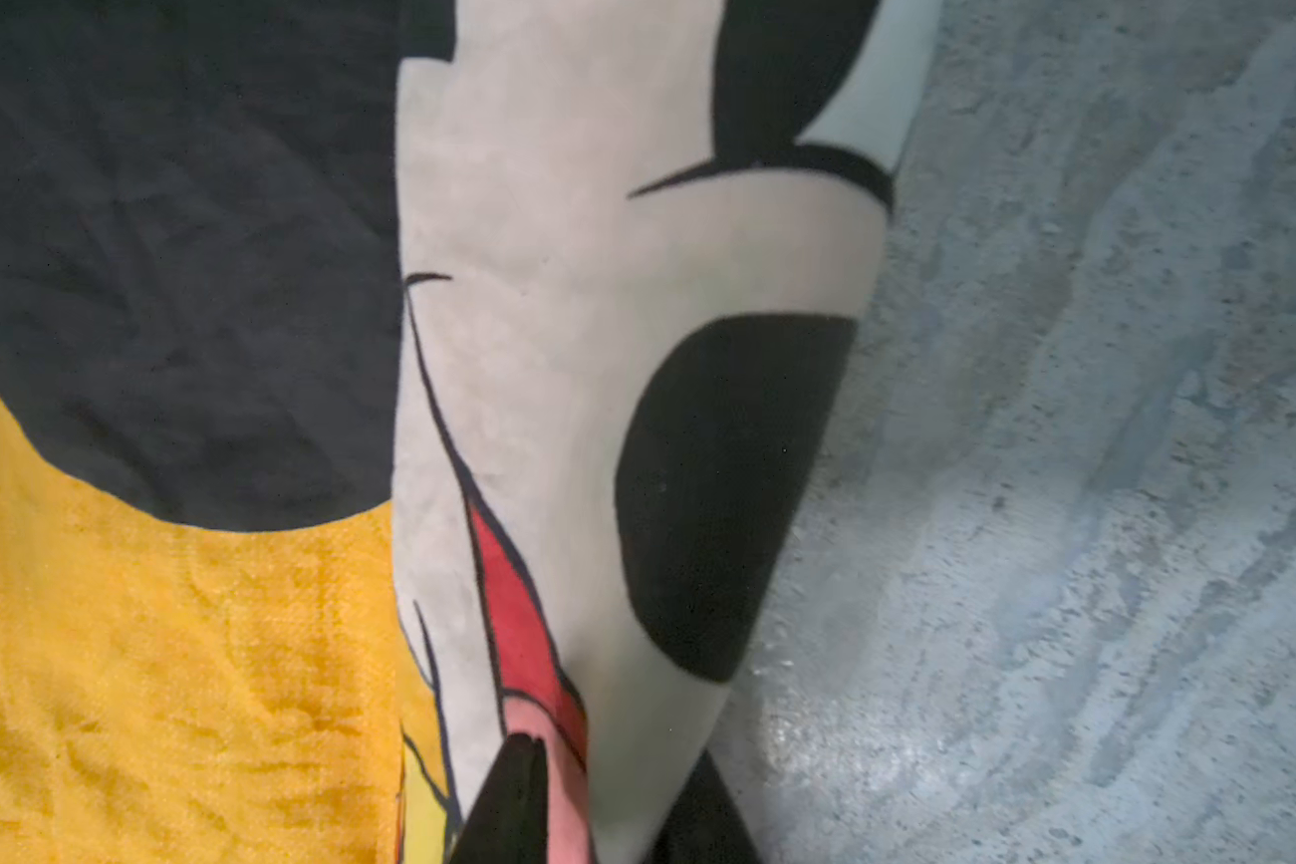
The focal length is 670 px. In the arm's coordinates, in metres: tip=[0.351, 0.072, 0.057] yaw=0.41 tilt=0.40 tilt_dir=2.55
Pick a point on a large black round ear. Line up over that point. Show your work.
Large black round ear: pixel (131, 214)
Spot straight below the gripper: (636, 605)
Error right in the picture: about -0.121 m
Error up in the picture: about 0.081 m
Picture right, in the arm's axes = (cos(yaw), sin(yaw)) = (cos(0.41), sin(0.41)) = (0.917, 0.399)
Picture up, in the arm's axes = (-sin(yaw), cos(yaw)) = (-0.399, 0.917)
Move = error right * picture right + error up * picture up = -0.121 * (0.917, 0.399) + 0.081 * (-0.399, 0.917) = (-0.143, 0.026) m
Goal = tip + move = (0.351, 0.072) + (-0.143, 0.026) = (0.208, 0.098) m
Distance to move = sqrt((-0.143)^2 + 0.026^2) = 0.145 m
Lined up before moving (within 0.02 m)? 0.145 >= 0.02, so no
